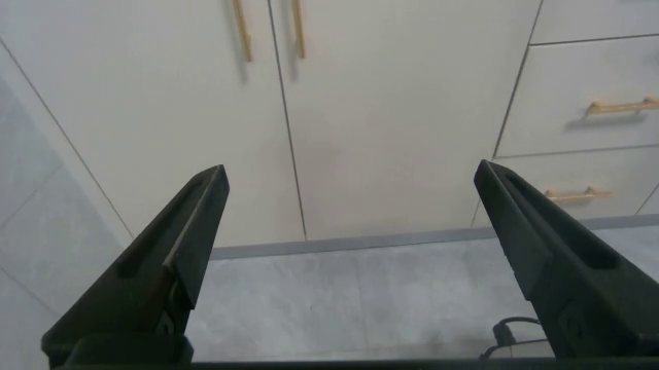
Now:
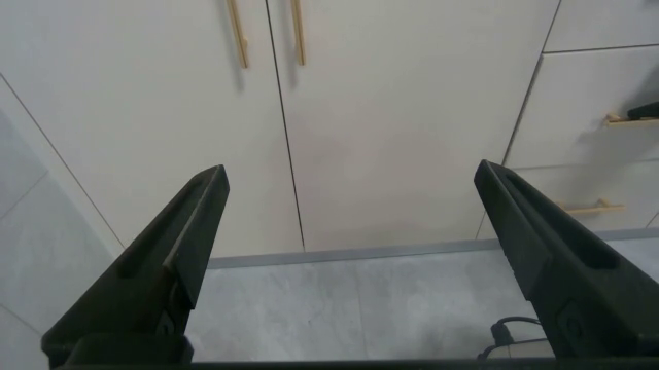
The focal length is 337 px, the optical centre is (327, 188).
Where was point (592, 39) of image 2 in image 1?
[575, 31]
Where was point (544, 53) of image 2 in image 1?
[530, 46]
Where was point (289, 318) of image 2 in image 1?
[292, 305]
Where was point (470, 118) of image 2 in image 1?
[462, 108]
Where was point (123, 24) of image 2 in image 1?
[135, 21]
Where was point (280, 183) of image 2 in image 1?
[282, 173]
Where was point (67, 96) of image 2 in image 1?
[82, 90]
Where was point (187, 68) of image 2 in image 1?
[195, 62]
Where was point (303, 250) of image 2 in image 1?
[304, 239]
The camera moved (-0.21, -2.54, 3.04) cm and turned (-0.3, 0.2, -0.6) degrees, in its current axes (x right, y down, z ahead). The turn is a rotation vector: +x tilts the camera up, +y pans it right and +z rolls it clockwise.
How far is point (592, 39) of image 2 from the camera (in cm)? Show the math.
Same point in image 1: (575, 31)
Lens distortion: small
Corrected for the turn = (575, 31) rotated by (0.3, -0.2, 0.6) degrees = (575, 32)
Parallax in x = 575 - 592 = -17 px
Pixels from centre = 575 - 327 = 248 px
Depth = (focal length × move right - pixels from centre × move ahead) / parallax = (337 × (-0.21) - 248 × 3.04) / (-17) = (-70.77 - 753.92) / (-17) = -824.69 / (-17) = 48.5 cm
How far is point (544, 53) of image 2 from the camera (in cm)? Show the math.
Same point in image 1: (530, 46)
Lens distortion: small
Corrected for the turn = (530, 46) rotated by (0.3, -0.2, 0.6) degrees = (530, 46)
Parallax in x = 530 - 544 = -14 px
Pixels from centre = 530 - 327 = 203 px
Depth = (focal length × move right - pixels from centre × move ahead) / parallax = (337 × (-0.21) - 203 × 3.04) / (-14) = (-70.77 - 617.12) / (-14) = -687.89 / (-14) = 49.1 cm
